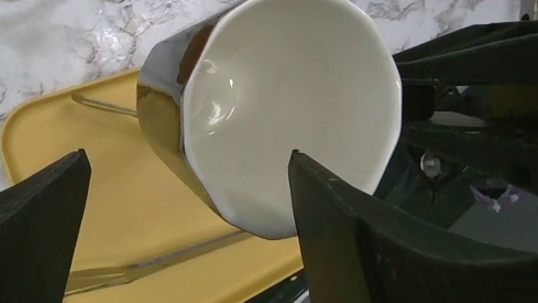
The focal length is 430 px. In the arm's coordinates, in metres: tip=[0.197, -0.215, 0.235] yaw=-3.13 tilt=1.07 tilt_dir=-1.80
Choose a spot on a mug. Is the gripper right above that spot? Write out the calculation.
Mug: at (287, 71)
Going straight down, the gripper lands at: (188, 163)
Offset right in the image ≈ 0.052 m
Offset up in the image ≈ 0.040 m
Image right, in the arm's axes = (cos(yaw), sin(yaw)) = (cos(-3.13), sin(-3.13)) = (-1.000, -0.012)
Image up, in the arm's axes = (-sin(yaw), cos(yaw)) = (0.012, -1.000)
Move = offset right * image right + offset up * image up = 0.052 * (-1.000, -0.012) + 0.040 * (0.012, -1.000) = (-0.052, -0.041) m
Goal = tip + move = (0.197, -0.215) + (-0.052, -0.041) = (0.145, -0.256) m
Distance to move = sqrt((-0.052)^2 + (-0.041)^2) = 0.066 m
Lined up (within 0.02 m)? 0.066 >= 0.02, so no
